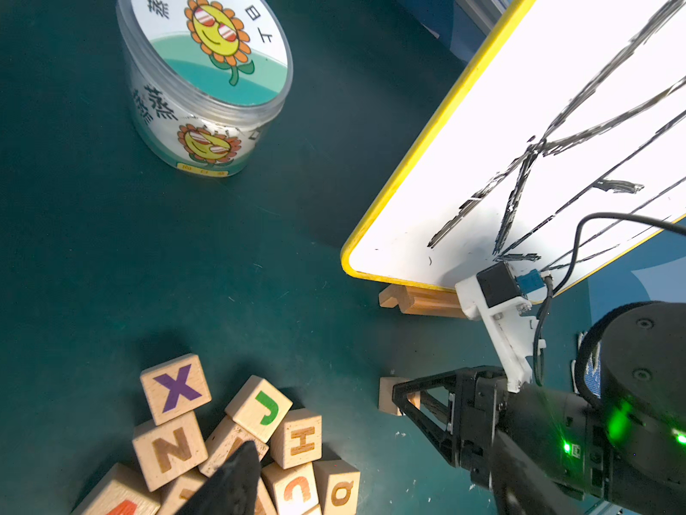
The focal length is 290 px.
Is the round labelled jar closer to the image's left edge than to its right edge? Yes.
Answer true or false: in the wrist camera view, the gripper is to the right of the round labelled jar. True.
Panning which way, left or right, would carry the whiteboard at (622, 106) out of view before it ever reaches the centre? Left.
